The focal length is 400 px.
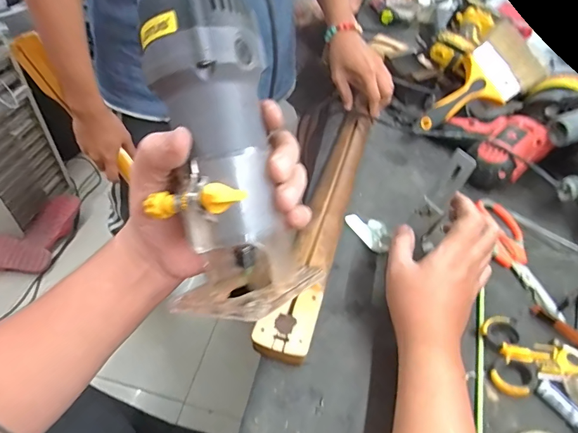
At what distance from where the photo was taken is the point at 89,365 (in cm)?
33.4

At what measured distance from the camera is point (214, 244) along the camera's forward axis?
262 mm

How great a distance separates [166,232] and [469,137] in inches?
18.40

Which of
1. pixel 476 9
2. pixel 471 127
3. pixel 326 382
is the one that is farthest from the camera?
pixel 476 9

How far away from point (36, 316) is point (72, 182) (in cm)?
140.4

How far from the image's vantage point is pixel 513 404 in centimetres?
39.3

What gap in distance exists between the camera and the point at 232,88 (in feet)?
0.839

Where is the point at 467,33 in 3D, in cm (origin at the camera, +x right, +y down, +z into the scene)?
(33.4, -34.3, 74.9)

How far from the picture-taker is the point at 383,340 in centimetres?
42.5

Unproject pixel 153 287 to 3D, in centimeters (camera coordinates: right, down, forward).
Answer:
(-11.3, 5.9, 33.2)

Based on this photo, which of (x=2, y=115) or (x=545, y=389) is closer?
(x=545, y=389)

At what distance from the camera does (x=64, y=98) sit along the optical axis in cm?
65.1

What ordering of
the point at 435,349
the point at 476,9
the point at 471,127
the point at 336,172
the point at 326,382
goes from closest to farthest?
the point at 435,349
the point at 326,382
the point at 336,172
the point at 471,127
the point at 476,9

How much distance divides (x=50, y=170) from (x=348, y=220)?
1242 millimetres

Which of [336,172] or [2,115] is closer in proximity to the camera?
[336,172]

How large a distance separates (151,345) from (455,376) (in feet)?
3.365

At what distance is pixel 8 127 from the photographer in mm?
1167

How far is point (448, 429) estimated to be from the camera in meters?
0.316

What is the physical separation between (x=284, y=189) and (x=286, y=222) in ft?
0.091

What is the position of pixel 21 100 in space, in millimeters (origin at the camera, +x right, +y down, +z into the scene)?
(-771, -333, 1153)

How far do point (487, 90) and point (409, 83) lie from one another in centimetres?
12.4

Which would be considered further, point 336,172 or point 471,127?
point 471,127

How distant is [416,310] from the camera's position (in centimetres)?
37.4
